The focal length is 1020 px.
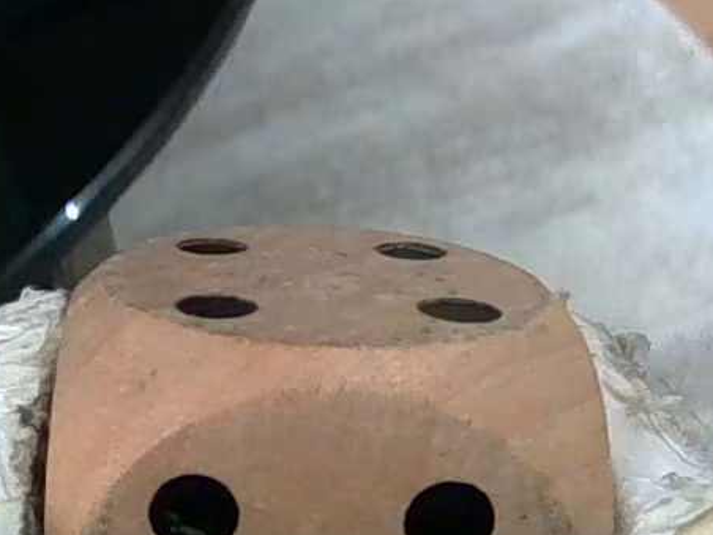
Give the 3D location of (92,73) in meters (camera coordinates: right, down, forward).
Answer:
(-0.115, -0.083, 0.437)

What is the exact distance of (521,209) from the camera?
3.143ft

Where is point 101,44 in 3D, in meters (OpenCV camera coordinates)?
(-0.113, -0.097, 0.449)

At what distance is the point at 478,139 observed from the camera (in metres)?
1.013

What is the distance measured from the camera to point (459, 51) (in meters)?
1.091

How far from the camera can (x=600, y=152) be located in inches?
39.50

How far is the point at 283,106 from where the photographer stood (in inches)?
41.08

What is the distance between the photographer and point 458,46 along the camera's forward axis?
1.097 m

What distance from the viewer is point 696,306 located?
2.922 ft

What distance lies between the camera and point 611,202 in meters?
0.964

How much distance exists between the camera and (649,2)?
1.136 metres
